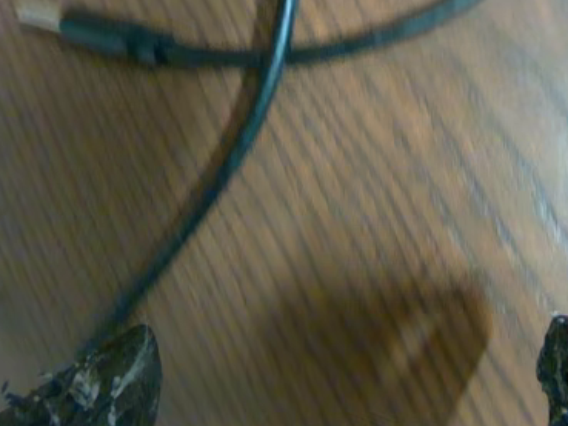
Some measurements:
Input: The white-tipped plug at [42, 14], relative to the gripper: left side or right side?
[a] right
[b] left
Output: [b] left
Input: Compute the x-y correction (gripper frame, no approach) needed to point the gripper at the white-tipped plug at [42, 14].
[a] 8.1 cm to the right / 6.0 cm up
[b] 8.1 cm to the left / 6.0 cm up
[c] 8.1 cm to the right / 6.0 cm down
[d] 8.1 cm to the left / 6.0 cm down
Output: [b] 8.1 cm to the left / 6.0 cm up
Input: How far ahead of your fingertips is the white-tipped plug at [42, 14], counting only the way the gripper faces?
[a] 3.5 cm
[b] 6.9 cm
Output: [b] 6.9 cm
